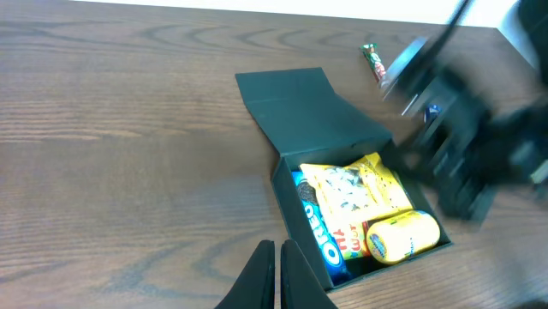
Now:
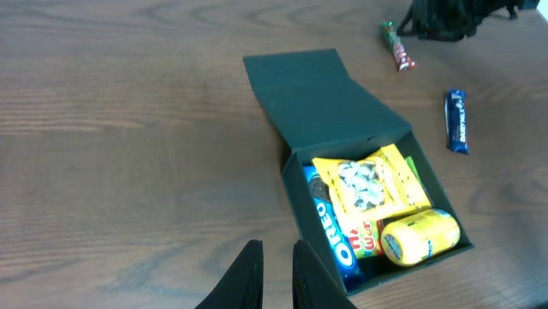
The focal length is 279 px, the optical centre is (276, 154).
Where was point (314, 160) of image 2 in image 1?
[302, 165]
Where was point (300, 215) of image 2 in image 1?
[289, 218]
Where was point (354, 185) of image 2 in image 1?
[339, 189]
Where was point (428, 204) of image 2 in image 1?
[410, 207]
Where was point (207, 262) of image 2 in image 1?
[200, 263]
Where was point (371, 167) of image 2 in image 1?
[355, 173]
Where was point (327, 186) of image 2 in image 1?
[314, 189]
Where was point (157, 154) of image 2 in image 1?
[153, 161]
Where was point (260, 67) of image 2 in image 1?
[252, 83]
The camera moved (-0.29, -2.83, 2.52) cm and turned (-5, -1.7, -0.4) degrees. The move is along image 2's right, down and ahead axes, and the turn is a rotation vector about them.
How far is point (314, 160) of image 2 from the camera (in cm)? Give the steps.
In image 1: (302, 165)
Lens distortion: small
Without the rotation = (302, 165) rotated by (5, 1.7, 0.4) degrees = (310, 141)
Disparity in y = 141 - 160 = -19 px
Pixels from centre = 141 - 154 = -13 px
Depth = (focal length · move down - pixels from centre · move ahead) / disparity = (279 · (-2.83) - (-13) · 2.52) / (-19) = (-789.57 - (-32.76)) / (-19) = -756.81 / (-19) = 39.8 cm
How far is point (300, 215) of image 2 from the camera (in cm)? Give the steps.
In image 1: (289, 218)
Lens distortion: small
Without the rotation = (289, 218) rotated by (5, 1.7, 0.4) degrees = (297, 193)
Disparity in y = 193 - 215 = -22 px
Pixels from centre = 193 - 154 = 39 px
Depth = (focal length · move down - pixels from centre · move ahead) / disparity = (279 · (-2.83) - 39 · 2.52) / (-22) = (-789.57 - 98.28) / (-22) = -887.85 / (-22) = 40.4 cm
